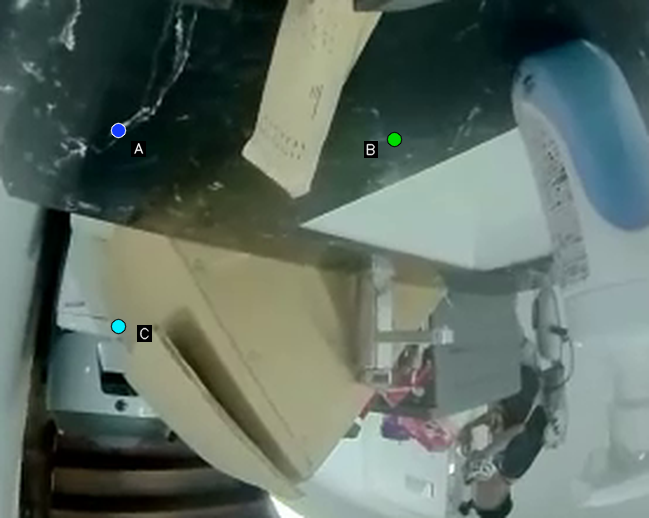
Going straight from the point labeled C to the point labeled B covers 80.8 cm.
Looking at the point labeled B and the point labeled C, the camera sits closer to the point labeled B.
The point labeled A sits 19.6 cm from the camera.
